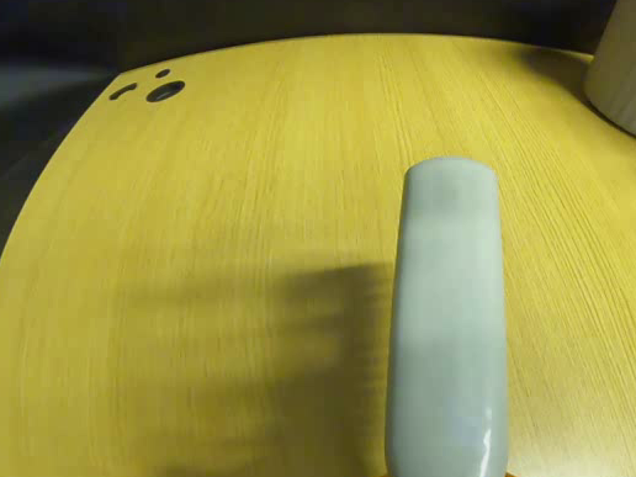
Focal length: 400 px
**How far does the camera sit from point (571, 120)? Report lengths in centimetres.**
35.6 centimetres

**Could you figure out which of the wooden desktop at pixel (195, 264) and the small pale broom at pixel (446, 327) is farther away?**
the wooden desktop

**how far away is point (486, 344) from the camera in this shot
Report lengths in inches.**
3.7 inches

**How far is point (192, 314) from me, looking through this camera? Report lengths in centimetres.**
25.7 centimetres

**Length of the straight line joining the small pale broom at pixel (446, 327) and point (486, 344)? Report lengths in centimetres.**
1.2 centimetres

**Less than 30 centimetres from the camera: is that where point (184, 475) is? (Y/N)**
Y

